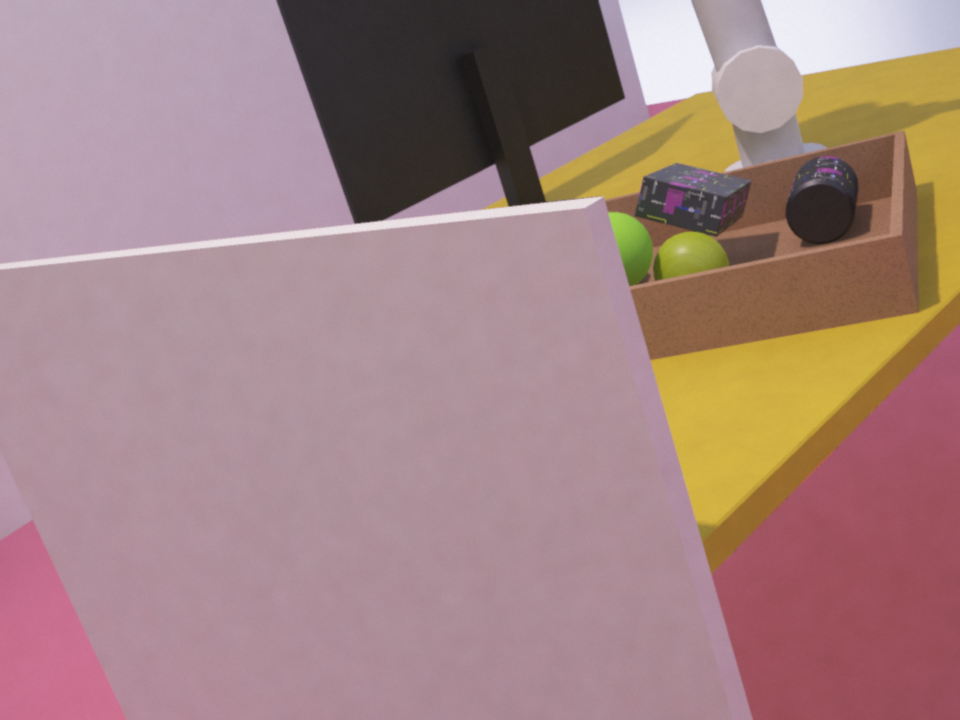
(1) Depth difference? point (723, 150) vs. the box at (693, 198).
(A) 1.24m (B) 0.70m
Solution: B
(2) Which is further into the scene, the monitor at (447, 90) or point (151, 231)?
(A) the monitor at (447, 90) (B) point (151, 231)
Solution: B
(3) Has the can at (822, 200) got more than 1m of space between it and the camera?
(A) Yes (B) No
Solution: A
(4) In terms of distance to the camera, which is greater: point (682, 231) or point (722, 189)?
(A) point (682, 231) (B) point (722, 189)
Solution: A
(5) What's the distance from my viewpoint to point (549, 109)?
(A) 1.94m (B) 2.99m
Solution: A
